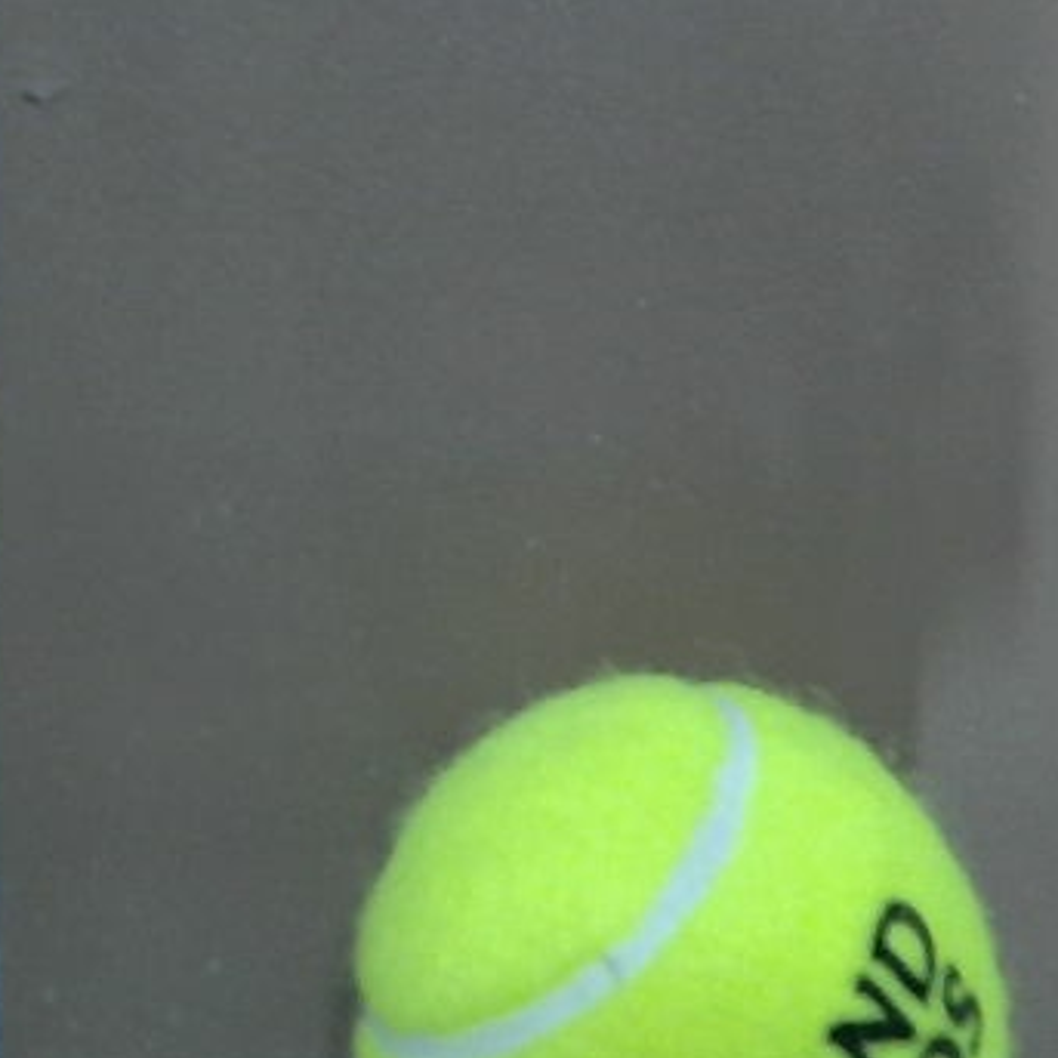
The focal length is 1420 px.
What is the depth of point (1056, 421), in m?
0.189
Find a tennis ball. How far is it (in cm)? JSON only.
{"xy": [664, 877], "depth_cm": 13.1}
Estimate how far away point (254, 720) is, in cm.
18.2
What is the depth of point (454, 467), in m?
0.182
